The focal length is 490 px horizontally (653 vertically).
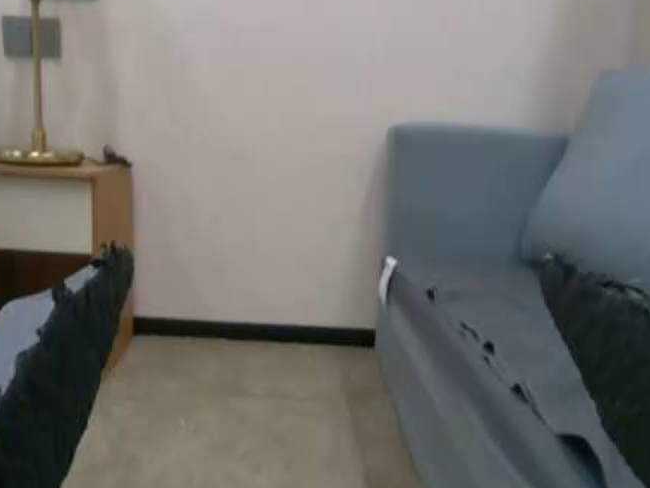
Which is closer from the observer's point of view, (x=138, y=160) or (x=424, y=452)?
(x=424, y=452)

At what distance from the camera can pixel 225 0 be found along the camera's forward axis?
60.04 inches

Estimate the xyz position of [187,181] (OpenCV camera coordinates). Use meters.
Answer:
(-0.452, -0.153, 1.576)

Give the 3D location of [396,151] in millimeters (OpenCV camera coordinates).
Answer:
(213, -209, 1500)

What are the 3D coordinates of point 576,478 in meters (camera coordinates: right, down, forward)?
(0.253, 0.178, 0.502)

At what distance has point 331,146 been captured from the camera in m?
1.602

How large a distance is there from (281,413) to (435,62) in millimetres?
955

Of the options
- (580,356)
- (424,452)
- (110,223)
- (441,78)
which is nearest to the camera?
(580,356)

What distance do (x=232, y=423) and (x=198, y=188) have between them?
640 millimetres

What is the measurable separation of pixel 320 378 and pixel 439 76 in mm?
812

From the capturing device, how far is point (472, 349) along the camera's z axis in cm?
79.1

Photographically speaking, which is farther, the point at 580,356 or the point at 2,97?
the point at 2,97

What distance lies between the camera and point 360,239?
1.645m

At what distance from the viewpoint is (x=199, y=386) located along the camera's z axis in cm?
133.9

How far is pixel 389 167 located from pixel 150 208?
0.777 metres

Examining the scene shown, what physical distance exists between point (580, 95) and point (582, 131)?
0.324 m

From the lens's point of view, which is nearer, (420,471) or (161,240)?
(420,471)

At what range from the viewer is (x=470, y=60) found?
1599mm

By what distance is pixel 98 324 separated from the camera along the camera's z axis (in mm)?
100

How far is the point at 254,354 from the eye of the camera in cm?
156.3

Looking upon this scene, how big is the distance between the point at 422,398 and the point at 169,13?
1169mm

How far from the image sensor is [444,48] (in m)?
1.588

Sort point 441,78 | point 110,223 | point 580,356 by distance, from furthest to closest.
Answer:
point 441,78 > point 110,223 > point 580,356
